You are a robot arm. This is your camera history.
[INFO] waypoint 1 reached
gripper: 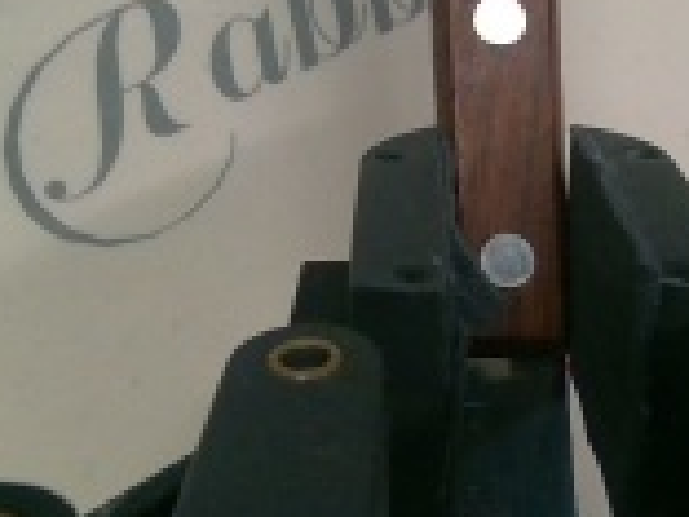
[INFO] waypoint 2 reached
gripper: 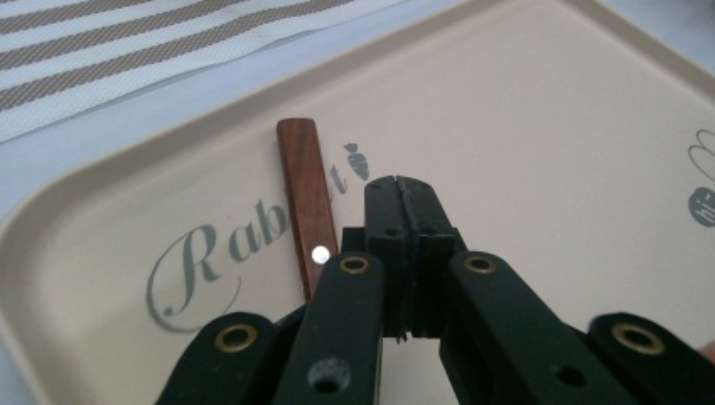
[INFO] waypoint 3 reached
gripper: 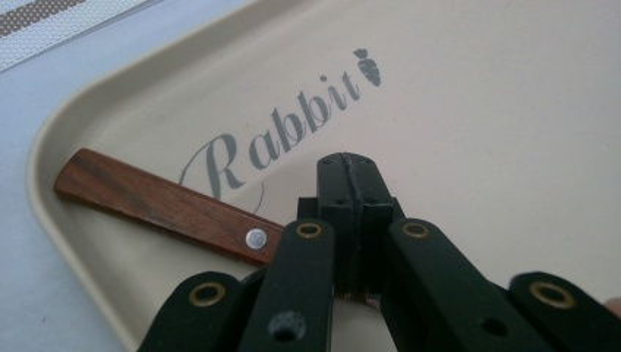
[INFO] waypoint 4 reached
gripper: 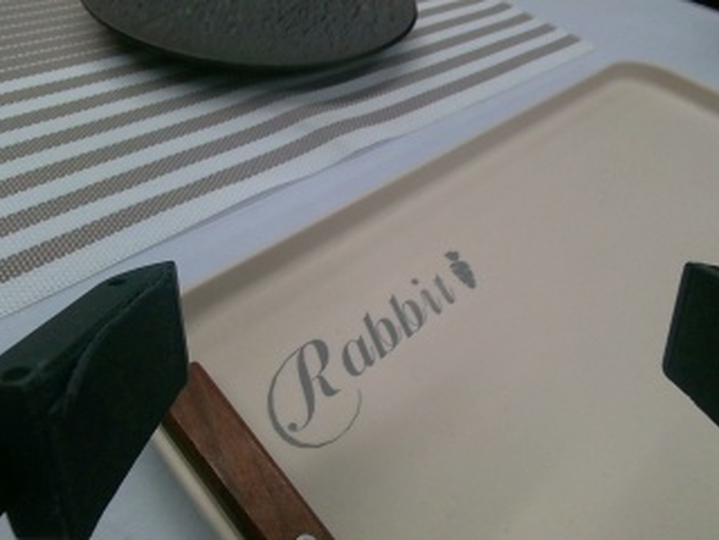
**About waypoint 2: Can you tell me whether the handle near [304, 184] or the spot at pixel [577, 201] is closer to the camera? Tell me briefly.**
The handle near [304, 184], I think.

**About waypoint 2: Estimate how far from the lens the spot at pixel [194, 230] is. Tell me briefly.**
12.9 centimetres, roughly.

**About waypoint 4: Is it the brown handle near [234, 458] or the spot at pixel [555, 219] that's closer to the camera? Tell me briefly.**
The brown handle near [234, 458] is the nearer one.

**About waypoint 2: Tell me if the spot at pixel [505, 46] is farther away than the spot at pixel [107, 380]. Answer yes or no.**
Yes

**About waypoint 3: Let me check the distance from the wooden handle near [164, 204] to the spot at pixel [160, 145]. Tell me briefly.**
Estimated: 2.5 centimetres.

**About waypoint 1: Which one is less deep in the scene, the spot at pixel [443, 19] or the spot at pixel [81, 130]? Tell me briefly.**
The spot at pixel [443, 19], by the look of it.

